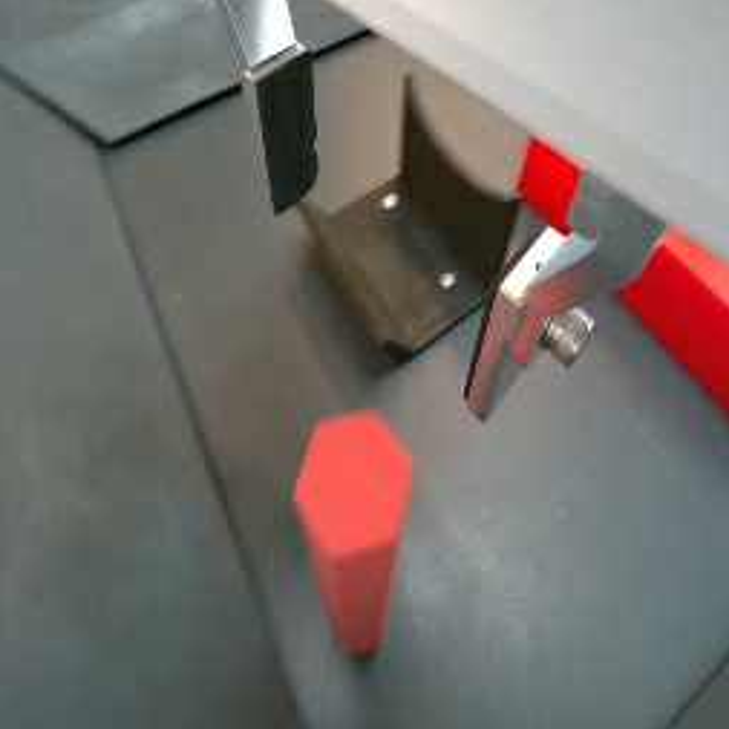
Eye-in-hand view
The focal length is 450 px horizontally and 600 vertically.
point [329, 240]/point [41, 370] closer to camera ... point [41, 370]
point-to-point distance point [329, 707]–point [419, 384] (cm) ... 15.6
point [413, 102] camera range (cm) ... 33.8
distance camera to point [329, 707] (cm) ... 23.1
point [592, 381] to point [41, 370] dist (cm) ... 33.9
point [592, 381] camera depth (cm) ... 31.0
